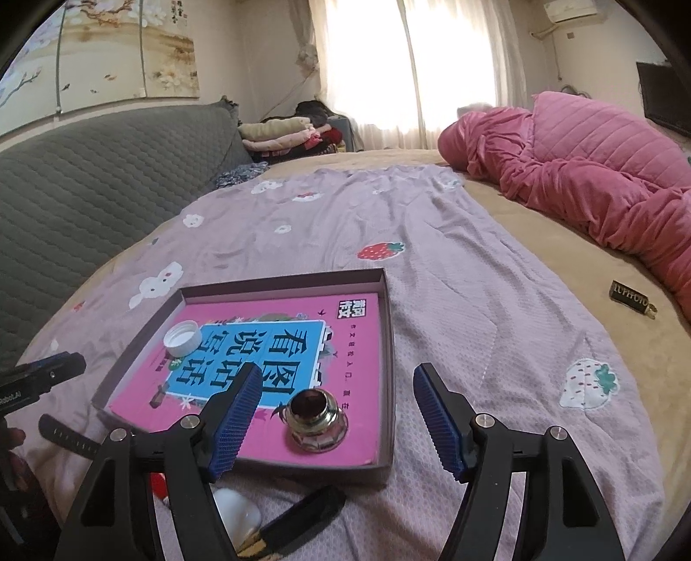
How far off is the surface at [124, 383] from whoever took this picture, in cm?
About 22.2 cm.

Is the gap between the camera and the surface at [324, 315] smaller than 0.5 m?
yes

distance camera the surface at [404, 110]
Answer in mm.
It's about 2272 mm away.

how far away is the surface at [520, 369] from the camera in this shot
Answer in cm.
19.5 cm or so.

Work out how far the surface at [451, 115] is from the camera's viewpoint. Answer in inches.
88.6 in from the camera.

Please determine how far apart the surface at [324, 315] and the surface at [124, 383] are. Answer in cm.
roughly 26.3 cm

